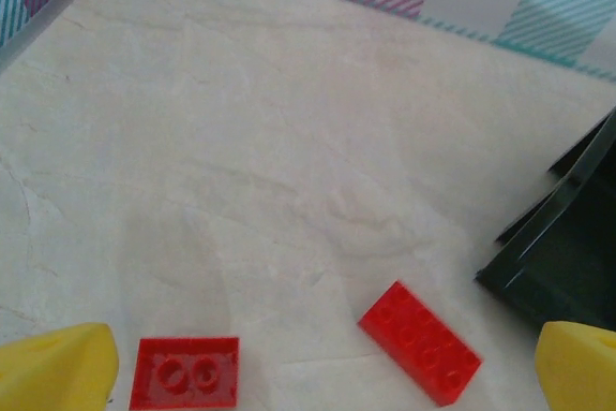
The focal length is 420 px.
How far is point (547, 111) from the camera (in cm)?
37.9
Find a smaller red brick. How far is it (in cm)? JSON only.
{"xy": [184, 375], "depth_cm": 20.1}
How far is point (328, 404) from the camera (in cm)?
22.3
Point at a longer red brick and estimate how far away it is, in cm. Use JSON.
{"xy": [420, 341], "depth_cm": 23.0}
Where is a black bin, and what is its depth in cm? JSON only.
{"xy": [587, 249], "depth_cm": 30.3}
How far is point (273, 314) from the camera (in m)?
0.243
